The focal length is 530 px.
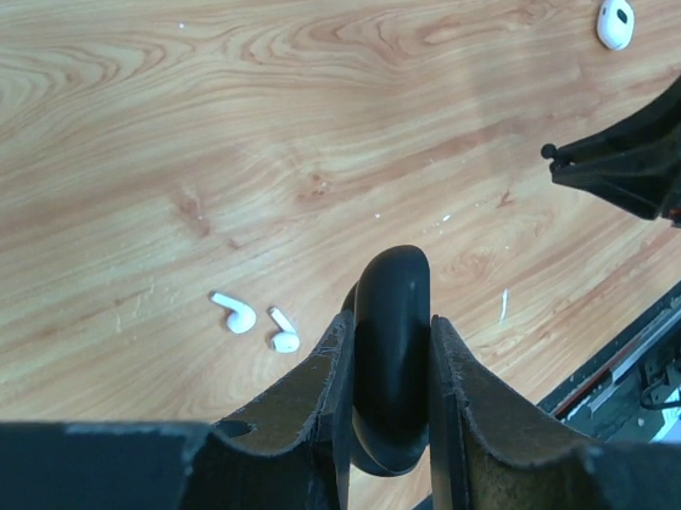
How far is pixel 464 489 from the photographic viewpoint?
76mm

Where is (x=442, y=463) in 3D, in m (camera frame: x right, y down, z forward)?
(0.020, 0.040, 0.100)

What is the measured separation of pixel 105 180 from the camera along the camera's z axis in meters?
0.321

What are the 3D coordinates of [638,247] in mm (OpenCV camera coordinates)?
(358, -9, 596)

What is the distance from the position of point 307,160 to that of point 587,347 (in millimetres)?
374

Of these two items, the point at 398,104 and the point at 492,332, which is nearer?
the point at 398,104

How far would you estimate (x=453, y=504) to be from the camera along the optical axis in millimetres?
86

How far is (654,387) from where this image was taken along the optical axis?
1.980ft

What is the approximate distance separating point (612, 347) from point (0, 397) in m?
0.564

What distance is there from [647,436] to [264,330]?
0.511 m

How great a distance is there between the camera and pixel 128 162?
12.89 inches

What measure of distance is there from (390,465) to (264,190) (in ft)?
0.839

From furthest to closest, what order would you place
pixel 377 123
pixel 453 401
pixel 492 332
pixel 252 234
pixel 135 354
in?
pixel 492 332, pixel 377 123, pixel 252 234, pixel 135 354, pixel 453 401

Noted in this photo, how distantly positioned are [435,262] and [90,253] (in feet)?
0.837

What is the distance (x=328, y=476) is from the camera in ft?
0.275

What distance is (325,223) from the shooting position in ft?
1.284

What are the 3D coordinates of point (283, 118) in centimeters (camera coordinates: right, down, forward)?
(-3.9, -9.5, 37.5)

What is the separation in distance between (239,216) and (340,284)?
9.0cm

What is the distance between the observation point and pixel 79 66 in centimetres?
31.6

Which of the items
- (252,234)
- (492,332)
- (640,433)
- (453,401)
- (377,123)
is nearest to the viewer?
(453,401)

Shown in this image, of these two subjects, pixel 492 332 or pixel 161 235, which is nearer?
pixel 161 235

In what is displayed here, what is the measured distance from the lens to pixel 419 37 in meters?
0.434

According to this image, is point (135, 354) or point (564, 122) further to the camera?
point (564, 122)
